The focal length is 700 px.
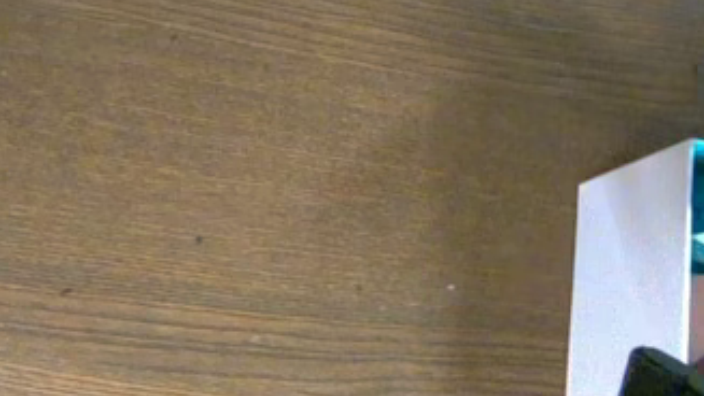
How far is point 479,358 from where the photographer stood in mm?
356

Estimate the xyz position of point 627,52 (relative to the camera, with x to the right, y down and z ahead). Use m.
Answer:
(0.154, -0.083, 0.404)

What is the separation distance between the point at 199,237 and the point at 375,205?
0.091 meters

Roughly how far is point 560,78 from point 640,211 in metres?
0.104

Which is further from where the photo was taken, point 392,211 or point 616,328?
point 392,211

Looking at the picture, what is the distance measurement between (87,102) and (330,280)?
0.506 feet

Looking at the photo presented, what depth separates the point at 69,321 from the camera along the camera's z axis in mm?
326

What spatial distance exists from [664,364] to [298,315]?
0.864 feet

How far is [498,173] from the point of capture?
0.377 meters

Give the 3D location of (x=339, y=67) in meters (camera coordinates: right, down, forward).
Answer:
(-0.008, -0.070, 0.374)

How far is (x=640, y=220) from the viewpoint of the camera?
0.320 m

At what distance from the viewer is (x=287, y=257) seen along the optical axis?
349mm

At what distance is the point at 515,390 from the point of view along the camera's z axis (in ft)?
1.168

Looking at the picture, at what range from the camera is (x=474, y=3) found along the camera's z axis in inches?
15.56

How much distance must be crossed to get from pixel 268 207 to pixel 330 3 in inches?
4.72

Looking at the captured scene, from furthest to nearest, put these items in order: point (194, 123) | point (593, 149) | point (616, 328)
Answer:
point (593, 149) → point (194, 123) → point (616, 328)

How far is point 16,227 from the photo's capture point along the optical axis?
1.082ft

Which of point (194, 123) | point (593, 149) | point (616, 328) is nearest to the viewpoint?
point (616, 328)

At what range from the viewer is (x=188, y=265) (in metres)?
0.341

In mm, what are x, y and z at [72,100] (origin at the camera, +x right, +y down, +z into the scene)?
(-145, -50, 346)

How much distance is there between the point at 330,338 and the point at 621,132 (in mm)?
194

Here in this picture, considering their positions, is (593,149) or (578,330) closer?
(578,330)

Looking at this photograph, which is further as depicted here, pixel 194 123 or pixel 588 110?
pixel 588 110
